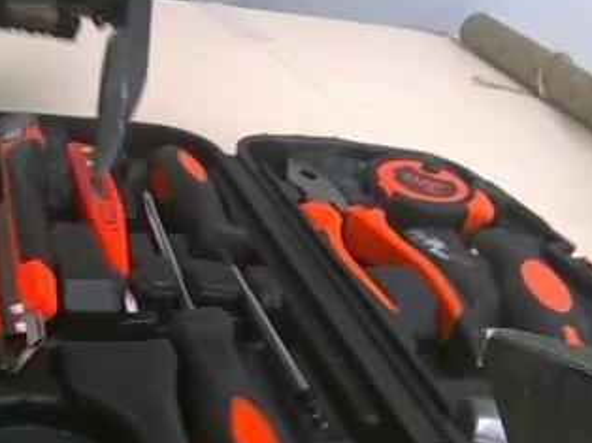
please estimate depth for the surface at (91, 196)
(in centimeters) Digits only.
29.0
Who's closer to the camera, the surface at (543, 402) or the surface at (91, 270)?
surface at (543, 402)
Estimate how far from the lens the surface at (268, 317) is. (in centimeters) Digits only.
26.9
